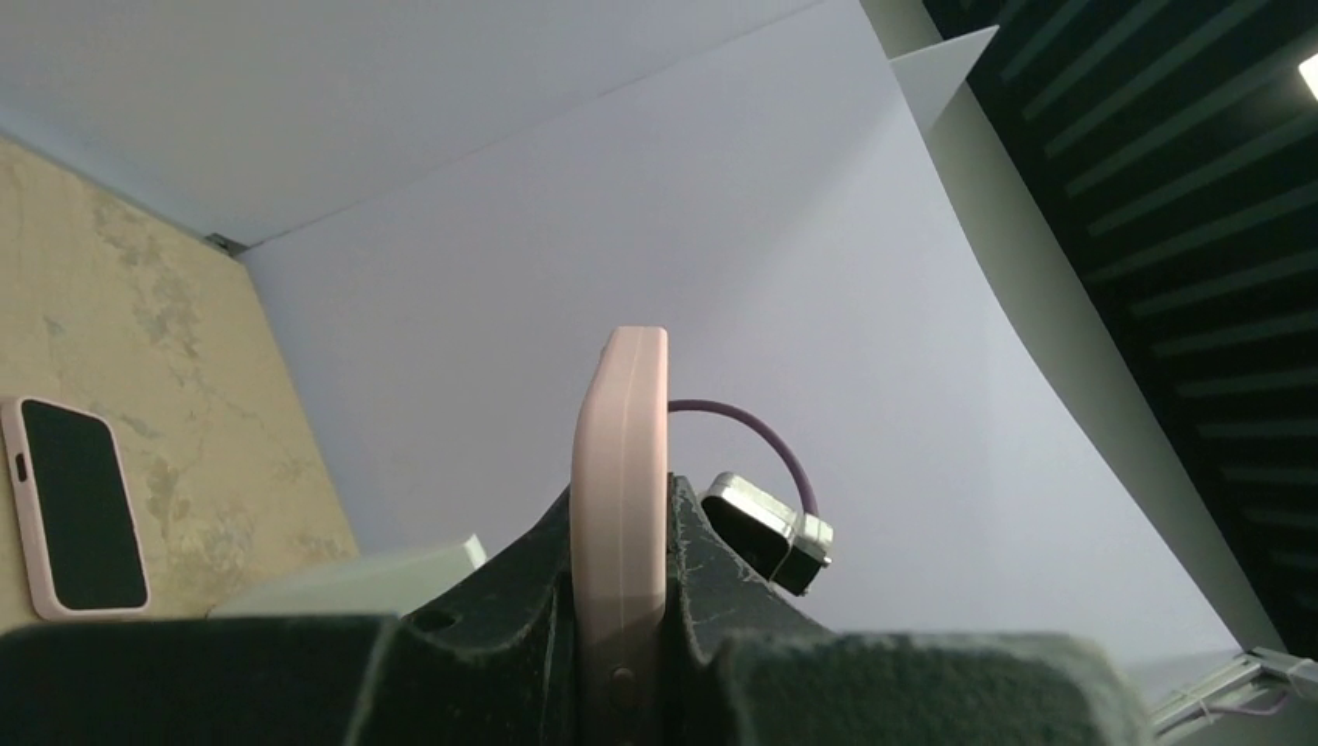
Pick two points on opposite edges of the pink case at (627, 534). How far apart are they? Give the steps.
Physical size ~ 1.2 cm
Endpoints: (570, 534), (665, 535)
Apparent size = sqrt((665 - 570)**2 + (535 - 534)**2) = 95 px
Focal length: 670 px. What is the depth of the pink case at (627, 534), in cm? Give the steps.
Distance = focal length * physical size / apparent size = 670 * 1.2 / 95 = 8.5 cm
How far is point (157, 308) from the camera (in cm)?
62.9
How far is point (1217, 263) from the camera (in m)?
2.03
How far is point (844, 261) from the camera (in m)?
0.92
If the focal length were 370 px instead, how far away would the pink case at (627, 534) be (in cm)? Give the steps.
Distance = focal length * physical size / apparent size = 370 * 1.2 / 95 = 4.7 cm
